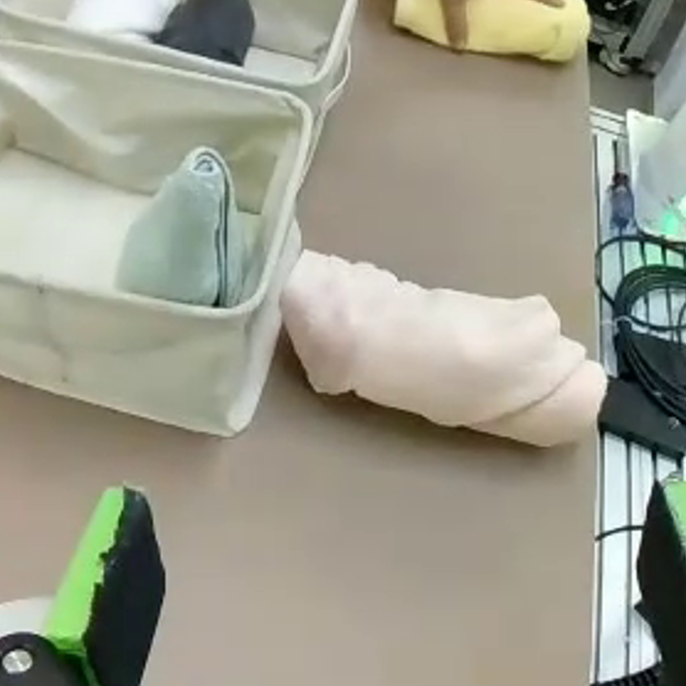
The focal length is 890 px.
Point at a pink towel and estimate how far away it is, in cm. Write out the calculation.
Pixel: (457, 359)
Opposite edges: (285, 318), (606, 385)
Span in pixels = √((606 − 285)² + (385 − 318)²) = 328 px
True span ≈ 23.4 cm
Depth = focal length × true span / span in pixels = 890 × 23.4 / 328 = 63.5 cm
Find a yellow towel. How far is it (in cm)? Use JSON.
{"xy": [516, 25], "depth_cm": 96.3}
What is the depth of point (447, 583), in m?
0.579
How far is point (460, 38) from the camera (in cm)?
97.0
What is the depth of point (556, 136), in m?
0.921
